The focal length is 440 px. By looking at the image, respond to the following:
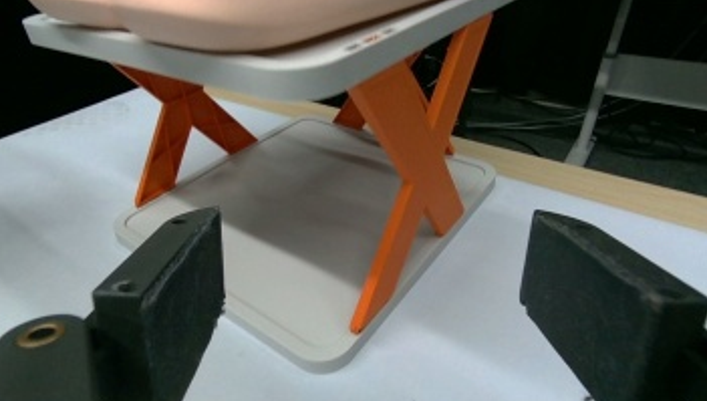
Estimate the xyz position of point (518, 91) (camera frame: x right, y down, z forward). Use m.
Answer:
(0.811, -0.537, 2.204)

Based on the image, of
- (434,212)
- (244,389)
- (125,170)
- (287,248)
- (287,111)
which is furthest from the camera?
(287,111)

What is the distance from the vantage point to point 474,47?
0.853 ft

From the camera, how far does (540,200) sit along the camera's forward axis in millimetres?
382

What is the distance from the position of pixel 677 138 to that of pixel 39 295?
220.8 centimetres

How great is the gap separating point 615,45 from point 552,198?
56.48 inches

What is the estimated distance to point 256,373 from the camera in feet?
0.829

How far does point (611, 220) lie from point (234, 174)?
328 millimetres

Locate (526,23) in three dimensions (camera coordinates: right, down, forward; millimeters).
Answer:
(776, -798, 2007)

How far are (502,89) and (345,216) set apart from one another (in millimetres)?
2089

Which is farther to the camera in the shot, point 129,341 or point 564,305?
point 564,305

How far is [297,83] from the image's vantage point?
15.3cm

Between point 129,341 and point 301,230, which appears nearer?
point 129,341

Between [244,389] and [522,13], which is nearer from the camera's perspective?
[244,389]

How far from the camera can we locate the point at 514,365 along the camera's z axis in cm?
25.4

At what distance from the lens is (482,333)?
27.2cm

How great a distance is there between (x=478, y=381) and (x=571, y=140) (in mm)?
1865

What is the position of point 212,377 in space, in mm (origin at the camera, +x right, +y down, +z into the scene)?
(-83, 104, 251)

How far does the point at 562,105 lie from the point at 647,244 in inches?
79.37

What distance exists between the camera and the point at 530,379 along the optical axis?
0.246 meters

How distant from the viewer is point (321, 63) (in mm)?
154

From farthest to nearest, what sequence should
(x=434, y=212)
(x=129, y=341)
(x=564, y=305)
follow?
(x=434, y=212) → (x=564, y=305) → (x=129, y=341)

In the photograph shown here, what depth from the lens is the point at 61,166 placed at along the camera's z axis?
0.465 m
